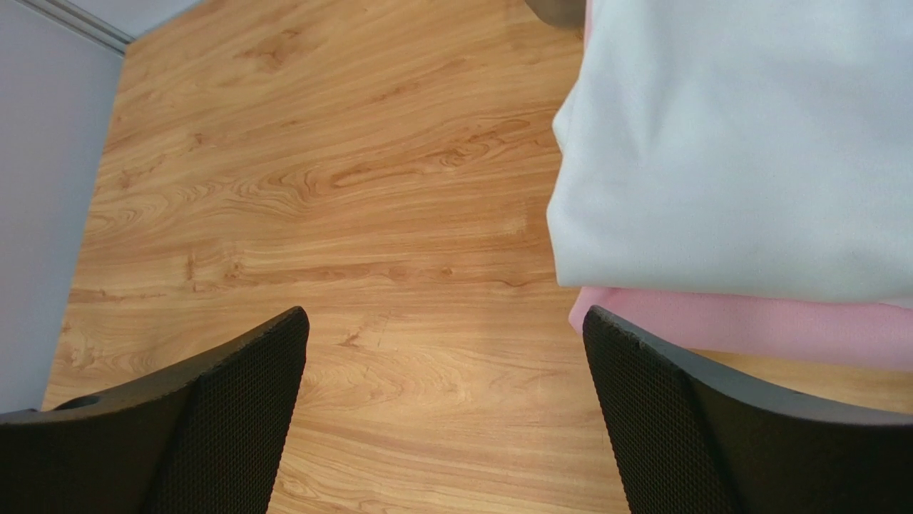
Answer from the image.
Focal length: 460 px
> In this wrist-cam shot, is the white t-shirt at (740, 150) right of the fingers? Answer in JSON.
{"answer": true}
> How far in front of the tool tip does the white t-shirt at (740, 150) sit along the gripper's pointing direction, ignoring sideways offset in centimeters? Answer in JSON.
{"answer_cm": 8.2}
